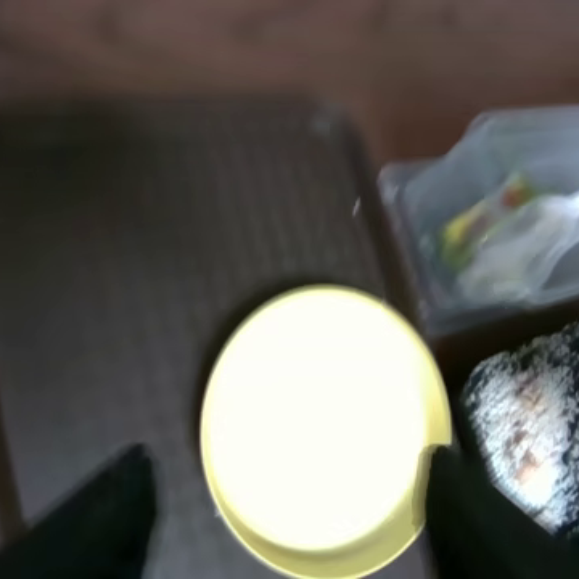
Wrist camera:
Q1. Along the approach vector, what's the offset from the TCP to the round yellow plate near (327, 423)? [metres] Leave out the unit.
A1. 0.211

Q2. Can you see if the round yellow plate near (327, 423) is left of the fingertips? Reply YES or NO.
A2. NO

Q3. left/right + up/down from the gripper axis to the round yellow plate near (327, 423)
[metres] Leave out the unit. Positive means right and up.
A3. (0.031, -0.168)

